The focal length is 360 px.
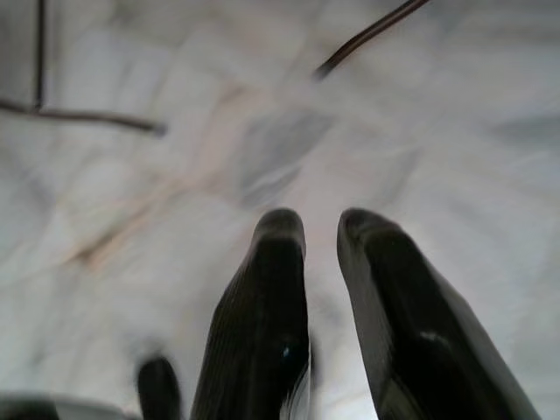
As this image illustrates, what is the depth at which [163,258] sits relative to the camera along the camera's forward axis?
2.455 ft

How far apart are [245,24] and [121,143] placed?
407 mm

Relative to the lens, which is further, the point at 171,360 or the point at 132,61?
the point at 132,61

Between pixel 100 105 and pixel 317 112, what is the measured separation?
20.47 inches

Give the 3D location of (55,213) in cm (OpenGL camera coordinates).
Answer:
(-51.5, -1.4, -80.4)

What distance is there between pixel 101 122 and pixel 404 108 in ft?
2.146

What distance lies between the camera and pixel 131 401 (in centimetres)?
66.5

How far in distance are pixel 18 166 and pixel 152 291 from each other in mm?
468

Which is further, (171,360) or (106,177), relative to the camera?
(106,177)

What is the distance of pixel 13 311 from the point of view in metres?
0.772

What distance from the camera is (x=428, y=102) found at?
0.793 m

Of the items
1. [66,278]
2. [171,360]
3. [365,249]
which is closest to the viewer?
[365,249]

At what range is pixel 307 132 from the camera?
775 millimetres

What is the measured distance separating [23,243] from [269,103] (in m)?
0.645

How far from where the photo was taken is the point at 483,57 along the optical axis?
0.814 metres

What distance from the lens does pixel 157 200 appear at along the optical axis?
0.778m

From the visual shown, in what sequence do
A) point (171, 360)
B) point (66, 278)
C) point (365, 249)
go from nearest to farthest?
point (365, 249) → point (171, 360) → point (66, 278)

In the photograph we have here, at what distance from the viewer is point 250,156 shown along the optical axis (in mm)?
775

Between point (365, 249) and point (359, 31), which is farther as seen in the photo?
point (359, 31)

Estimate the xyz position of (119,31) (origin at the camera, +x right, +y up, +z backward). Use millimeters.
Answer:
(-407, 444, -885)

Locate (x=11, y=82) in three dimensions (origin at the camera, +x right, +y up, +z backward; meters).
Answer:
(-0.690, 0.321, -0.902)

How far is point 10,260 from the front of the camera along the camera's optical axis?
79.9cm

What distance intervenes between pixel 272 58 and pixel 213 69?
0.140 m
